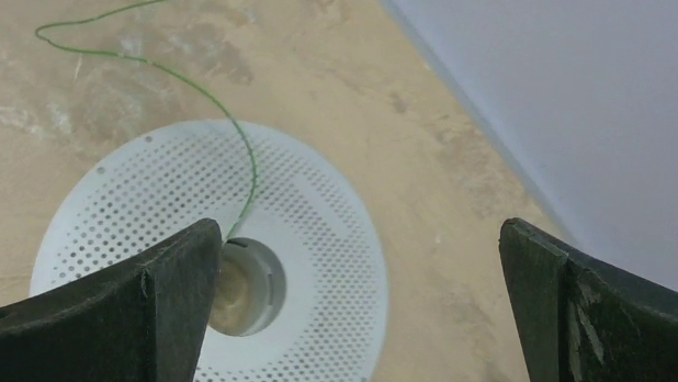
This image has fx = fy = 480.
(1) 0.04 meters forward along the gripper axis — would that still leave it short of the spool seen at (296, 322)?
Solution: No
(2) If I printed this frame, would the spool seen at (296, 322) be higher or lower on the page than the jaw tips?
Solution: The spool seen at (296, 322) is lower in the frame.
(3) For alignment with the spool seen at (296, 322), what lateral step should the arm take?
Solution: Just about 0.039 meters left.
